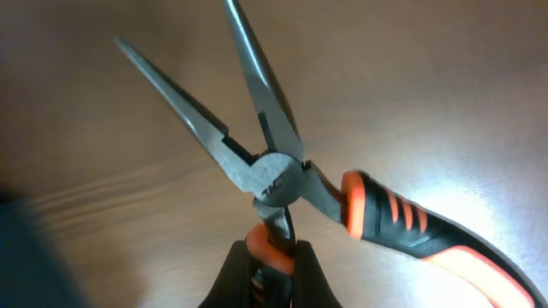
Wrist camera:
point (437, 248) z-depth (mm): 69
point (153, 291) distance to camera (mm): 278
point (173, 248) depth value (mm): 265
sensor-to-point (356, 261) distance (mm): 250
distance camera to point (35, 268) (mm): 278
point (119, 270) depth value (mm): 277
